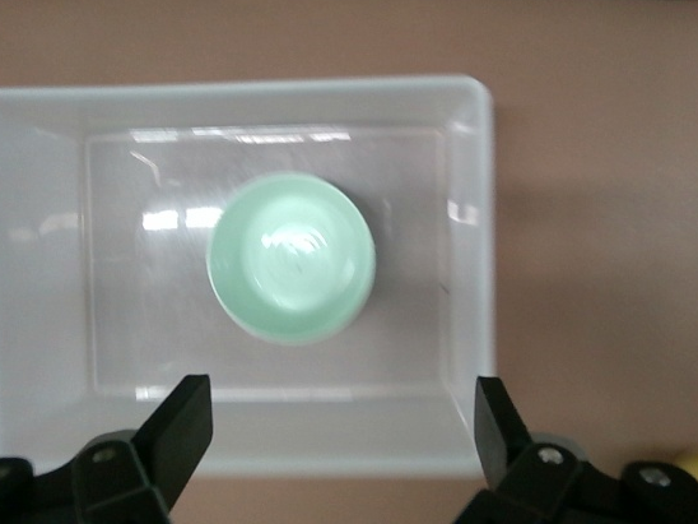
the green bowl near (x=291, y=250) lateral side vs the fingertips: left
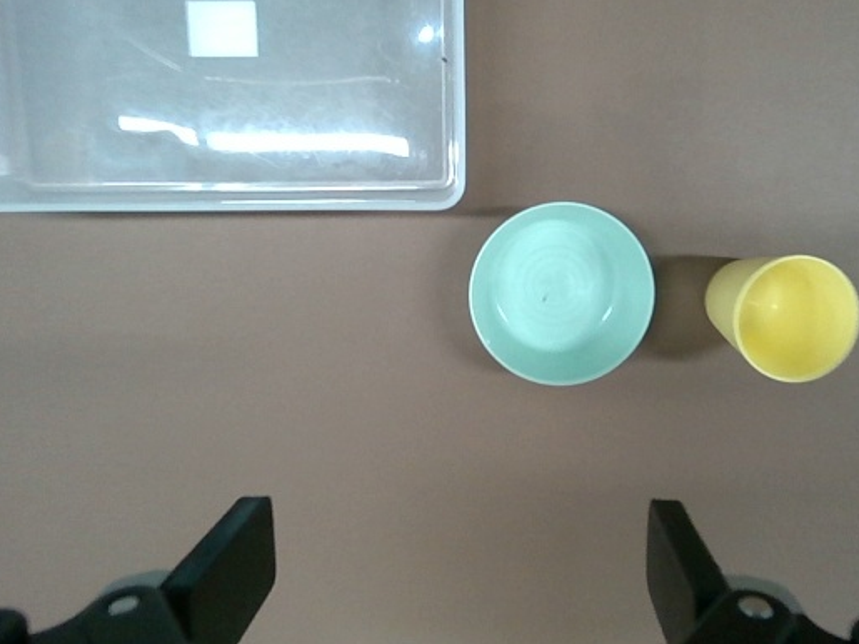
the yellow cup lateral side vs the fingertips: right
